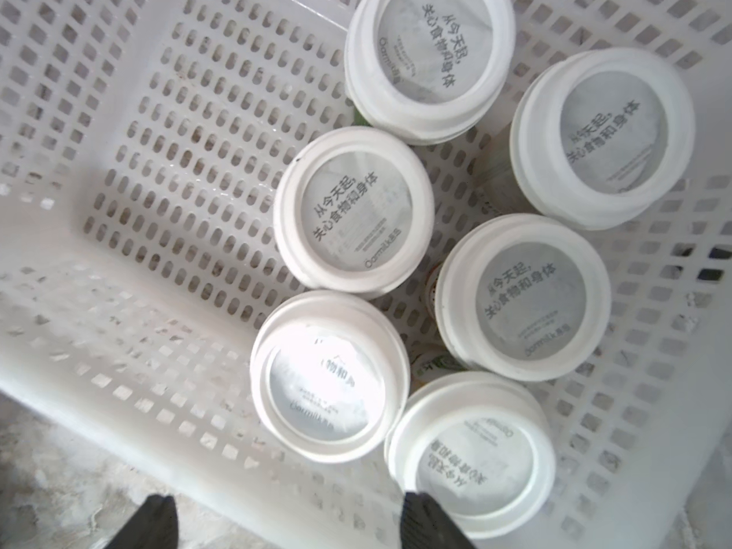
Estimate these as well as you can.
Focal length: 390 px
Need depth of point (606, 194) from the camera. 18.6 centimeters
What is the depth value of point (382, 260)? 17.2 centimeters
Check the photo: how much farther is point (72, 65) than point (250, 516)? 4.2 centimeters
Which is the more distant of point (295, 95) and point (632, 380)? Point (295, 95)
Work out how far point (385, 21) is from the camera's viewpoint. 16.7 centimeters
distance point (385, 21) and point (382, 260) 9.0 centimeters
